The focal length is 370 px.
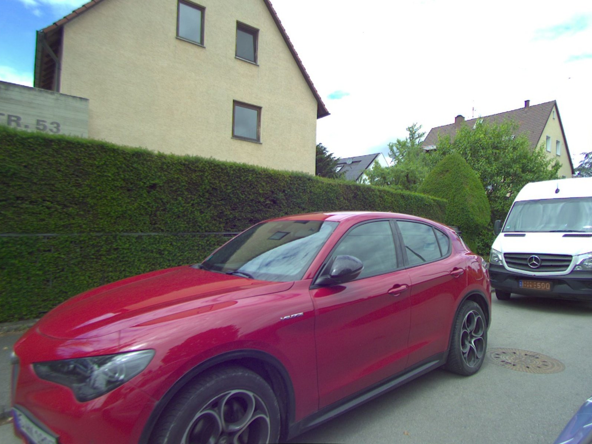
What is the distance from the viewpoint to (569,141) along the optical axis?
106 feet

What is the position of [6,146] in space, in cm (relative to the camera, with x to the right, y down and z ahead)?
(-341, -86, 440)

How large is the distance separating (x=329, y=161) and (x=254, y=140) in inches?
859

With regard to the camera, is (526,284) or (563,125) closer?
(526,284)

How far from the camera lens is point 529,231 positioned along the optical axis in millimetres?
7243

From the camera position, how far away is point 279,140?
14.4m

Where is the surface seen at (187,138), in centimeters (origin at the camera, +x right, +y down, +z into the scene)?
(-362, -267, 1229)

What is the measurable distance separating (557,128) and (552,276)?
102 ft

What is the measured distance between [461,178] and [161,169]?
10.0 meters

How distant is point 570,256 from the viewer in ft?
20.4

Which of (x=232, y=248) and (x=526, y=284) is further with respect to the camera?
(x=526, y=284)

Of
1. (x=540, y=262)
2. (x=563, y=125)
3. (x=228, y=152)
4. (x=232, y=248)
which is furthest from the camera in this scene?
(x=563, y=125)

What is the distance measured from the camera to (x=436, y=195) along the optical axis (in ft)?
41.4

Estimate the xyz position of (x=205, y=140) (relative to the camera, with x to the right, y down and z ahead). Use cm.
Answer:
(-309, -269, 1265)

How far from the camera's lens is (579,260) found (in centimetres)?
618

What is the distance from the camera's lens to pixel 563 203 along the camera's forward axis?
27.0 ft

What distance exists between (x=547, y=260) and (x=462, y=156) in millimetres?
10015

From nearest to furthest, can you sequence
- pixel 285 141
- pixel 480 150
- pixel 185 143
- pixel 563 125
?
1. pixel 185 143
2. pixel 285 141
3. pixel 480 150
4. pixel 563 125

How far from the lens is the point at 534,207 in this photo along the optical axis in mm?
8634

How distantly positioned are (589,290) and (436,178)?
286 inches

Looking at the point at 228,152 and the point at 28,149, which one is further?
the point at 228,152

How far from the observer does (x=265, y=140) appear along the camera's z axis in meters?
14.0

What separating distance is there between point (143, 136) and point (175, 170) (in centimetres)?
673
